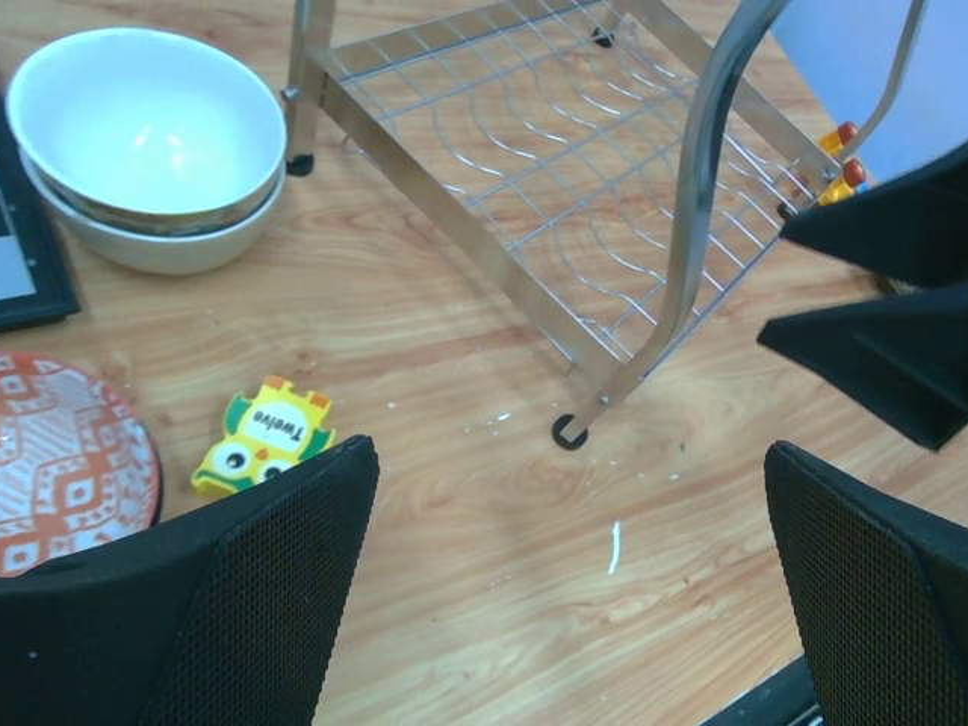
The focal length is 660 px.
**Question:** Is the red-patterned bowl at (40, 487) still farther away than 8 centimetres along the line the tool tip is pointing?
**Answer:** Nope.

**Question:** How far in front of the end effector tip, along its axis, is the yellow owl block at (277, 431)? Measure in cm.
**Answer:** 10.6 centimetres.

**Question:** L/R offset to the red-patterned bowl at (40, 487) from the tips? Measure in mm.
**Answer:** Around 227 millimetres to the left.

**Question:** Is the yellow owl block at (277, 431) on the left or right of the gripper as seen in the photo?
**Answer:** From what I can see, left.

